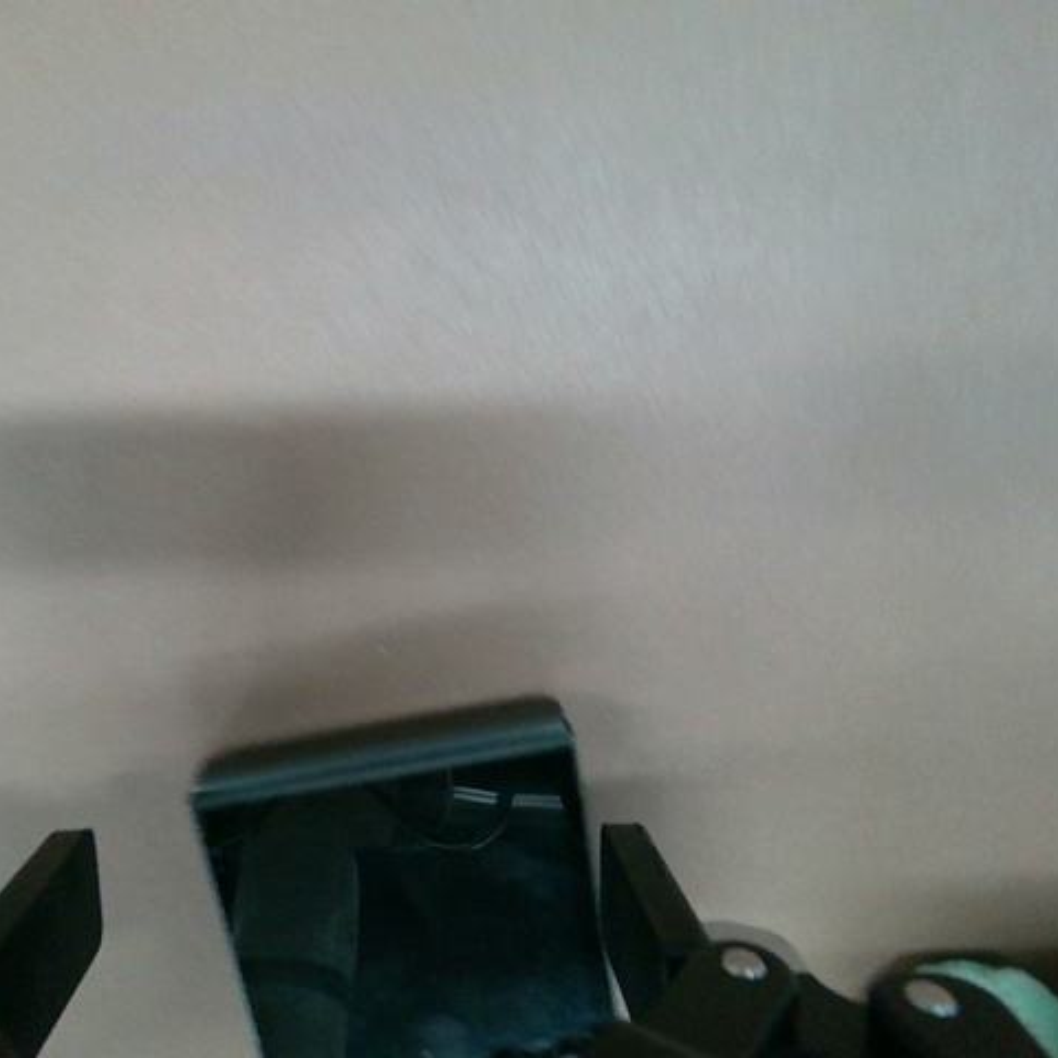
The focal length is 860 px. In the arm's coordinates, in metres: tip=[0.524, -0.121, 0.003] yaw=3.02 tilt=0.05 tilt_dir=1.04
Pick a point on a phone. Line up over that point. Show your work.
Phone: at (402, 904)
Spot straight below the gripper: (350, 843)
Offset right in the picture ≈ 0.011 m
Offset up in the picture ≈ -0.013 m
Picture right, in the arm's axes = (cos(yaw), sin(yaw)) = (cos(3.02), sin(3.02)) = (-0.993, 0.121)
Picture up, in the arm's axes = (-sin(yaw), cos(yaw)) = (-0.121, -0.993)
Move = offset right · picture right + offset up · picture up = 0.011 · (-0.993, 0.121) + (-0.013) · (-0.121, -0.993) = (-0.009, 0.014) m
Target = tip + move = (0.524, -0.121) + (-0.009, 0.014) = (0.515, -0.107) m
Length of the move = √((-0.009)² + 0.014²) = 0.017 m
Lined up to begin with (within 0.02 m)? 0.017 < 0.02, so yes
